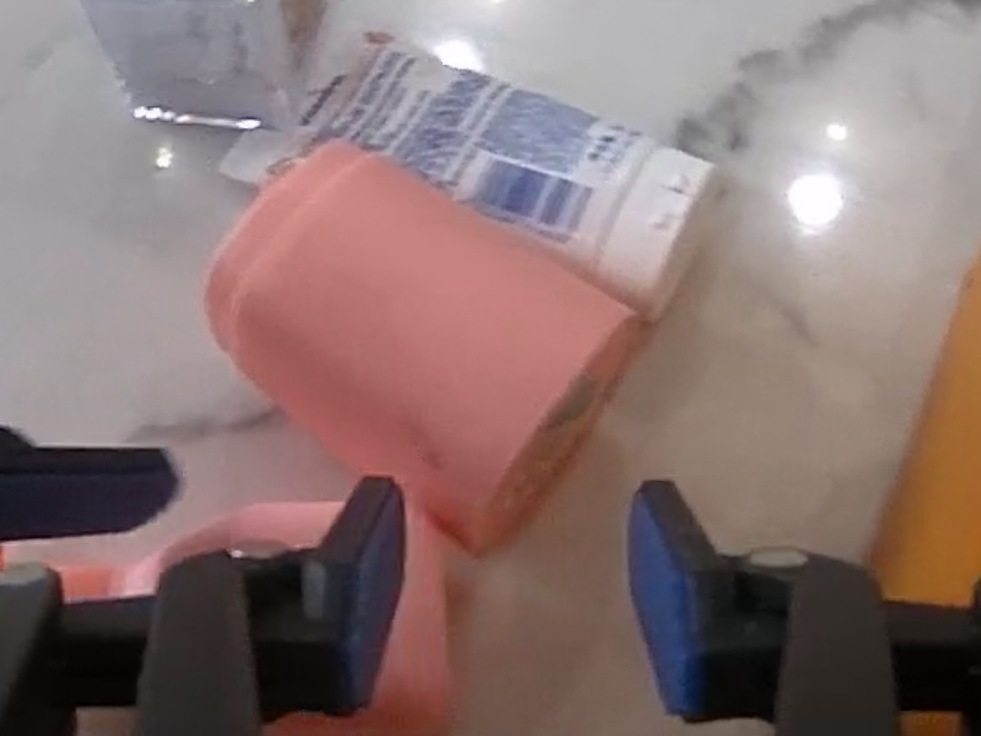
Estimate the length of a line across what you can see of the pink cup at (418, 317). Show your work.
Actual size ≈ 5.4 cm
Opposite edges: (329, 451), (485, 219)
Size in the image = sqrt((485 - 329)^2 + (451 - 219)^2) = 280 px
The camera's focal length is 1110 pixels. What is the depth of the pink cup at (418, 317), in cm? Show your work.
Depth = focal length * actual size / size in the image = 1110 * 5.4 / 280 = 21.4 cm
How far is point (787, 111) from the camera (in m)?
0.296
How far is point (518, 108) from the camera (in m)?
0.263
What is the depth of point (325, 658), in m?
0.089
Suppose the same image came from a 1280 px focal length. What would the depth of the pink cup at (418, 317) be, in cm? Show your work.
Depth = focal length * actual size / size in the image = 1280 * 5.4 / 280 = 24.7 cm
